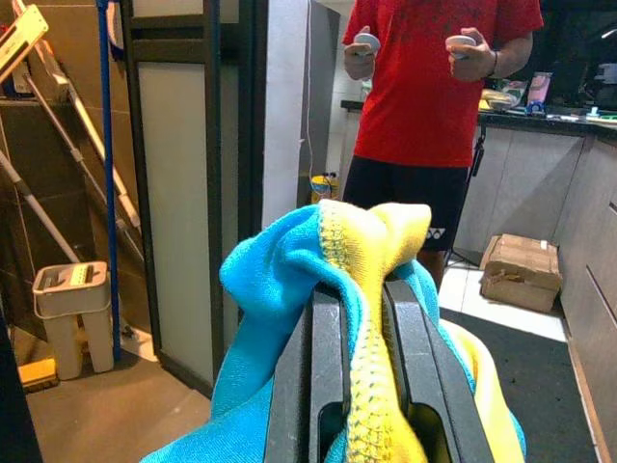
> Tell which is farther away: the surface at (38, 21) or the surface at (403, 350).
I'd go with the surface at (38, 21).
> Tell which is farther away: the surface at (378, 149) or the surface at (353, 234).
I'd go with the surface at (378, 149).
> Tell which is farther away: the surface at (322, 405) or the surface at (186, 370).
I'd go with the surface at (186, 370).
> From where this photo was taken, how far away is the surface at (450, 367) in cm? Roughly is fine.
The camera is 7cm from the surface at (450, 367).
